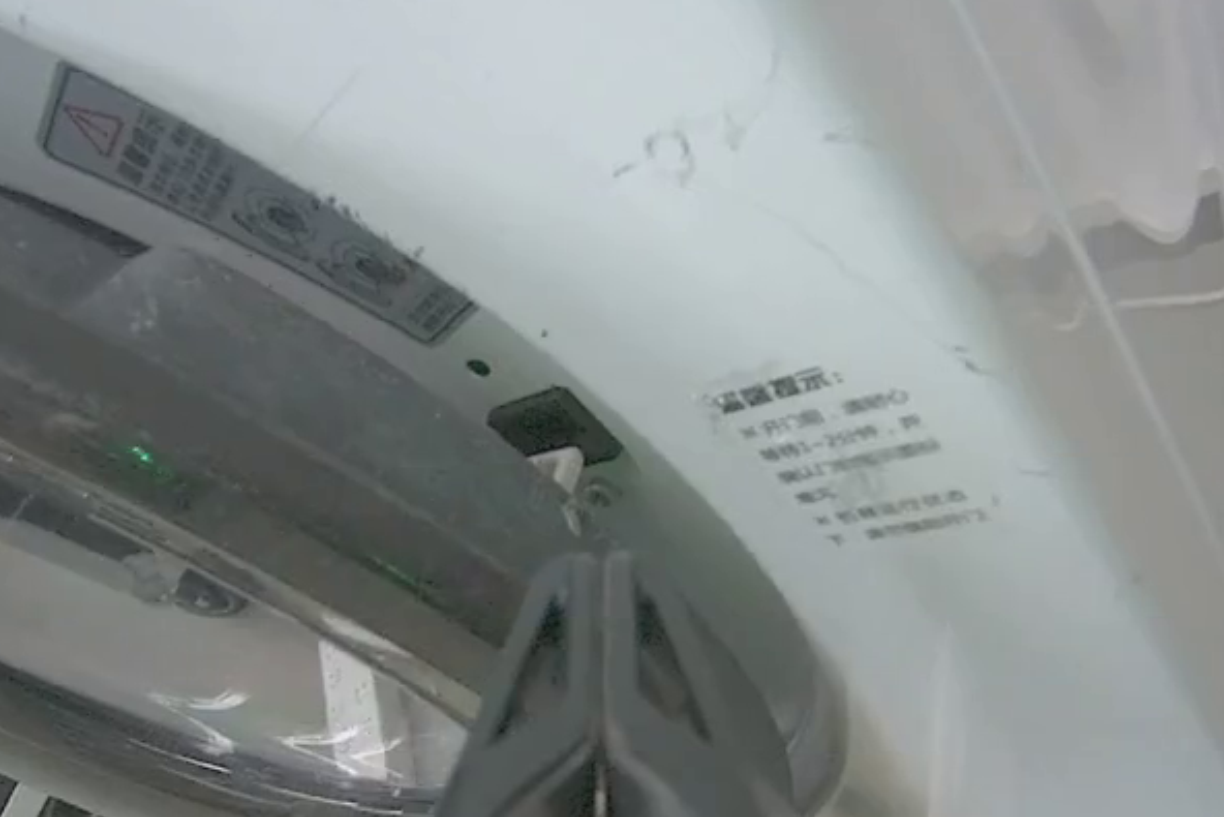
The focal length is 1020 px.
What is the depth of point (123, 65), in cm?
13.7
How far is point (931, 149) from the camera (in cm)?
12.2
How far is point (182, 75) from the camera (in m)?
0.135
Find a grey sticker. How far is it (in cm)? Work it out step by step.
Location: (118, 139)
Edges: (50, 105), (468, 313)
Apparent size = √((468 - 50)² + (313 - 105)²) = 467 px
Actual size ≈ 7.8 cm
Distance = focal length · actual size / apparent size = 1020 · 7.8 / 467 = 17.0 cm
